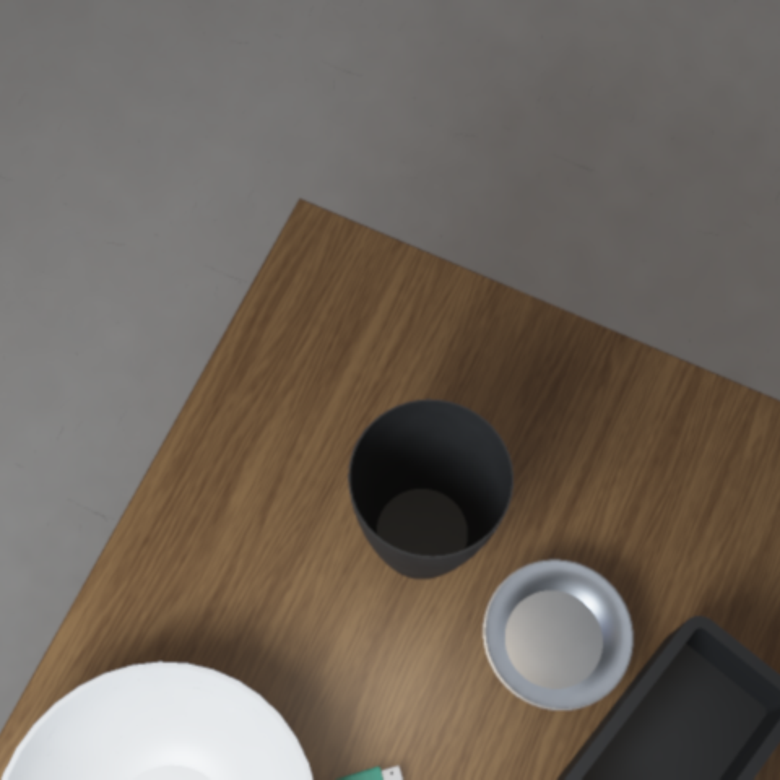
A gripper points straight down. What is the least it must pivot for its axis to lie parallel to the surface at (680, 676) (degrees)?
90°.

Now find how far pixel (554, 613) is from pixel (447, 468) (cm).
12.2 cm.

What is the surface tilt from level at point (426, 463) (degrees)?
81°.

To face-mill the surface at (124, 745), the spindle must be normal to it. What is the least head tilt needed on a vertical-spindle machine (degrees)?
36°.

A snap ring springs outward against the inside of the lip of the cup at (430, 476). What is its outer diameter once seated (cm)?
9.6 cm.

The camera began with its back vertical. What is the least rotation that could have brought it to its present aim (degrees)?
69°.

